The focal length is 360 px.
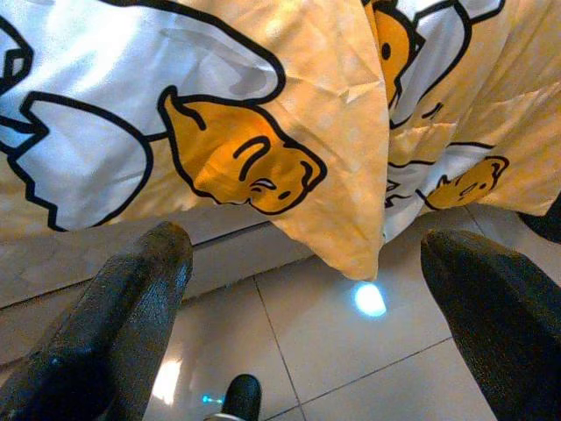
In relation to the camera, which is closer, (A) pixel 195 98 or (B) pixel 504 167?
(A) pixel 195 98

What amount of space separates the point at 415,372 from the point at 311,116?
25.18 inches

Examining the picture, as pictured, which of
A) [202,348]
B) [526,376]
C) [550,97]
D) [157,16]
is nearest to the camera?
[526,376]

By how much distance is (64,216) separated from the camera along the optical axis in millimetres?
295

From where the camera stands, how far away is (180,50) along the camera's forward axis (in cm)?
24.2

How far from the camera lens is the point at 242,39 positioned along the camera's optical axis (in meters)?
0.24

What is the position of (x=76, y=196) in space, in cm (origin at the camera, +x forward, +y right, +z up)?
(28.6, -16.5, 1.0)

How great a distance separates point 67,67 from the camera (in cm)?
23.4

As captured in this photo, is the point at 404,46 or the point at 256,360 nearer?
the point at 404,46

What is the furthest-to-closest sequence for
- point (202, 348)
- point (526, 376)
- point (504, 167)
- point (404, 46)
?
point (202, 348) → point (504, 167) → point (404, 46) → point (526, 376)

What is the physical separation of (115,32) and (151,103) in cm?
5.0

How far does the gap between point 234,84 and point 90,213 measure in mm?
167

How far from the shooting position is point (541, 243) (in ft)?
2.78

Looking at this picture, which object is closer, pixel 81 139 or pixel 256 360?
pixel 81 139

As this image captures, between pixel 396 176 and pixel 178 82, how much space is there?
30.9cm

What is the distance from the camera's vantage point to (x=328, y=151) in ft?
0.91

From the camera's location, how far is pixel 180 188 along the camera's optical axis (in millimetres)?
322

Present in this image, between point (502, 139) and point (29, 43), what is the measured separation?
52.1cm

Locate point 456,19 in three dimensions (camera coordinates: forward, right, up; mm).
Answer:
(299, 149, 161)

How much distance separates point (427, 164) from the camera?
454 millimetres

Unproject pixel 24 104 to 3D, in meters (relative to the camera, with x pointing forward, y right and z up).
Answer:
(0.237, -0.172, 0.070)

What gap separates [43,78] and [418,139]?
355mm

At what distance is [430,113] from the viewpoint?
37.4 cm
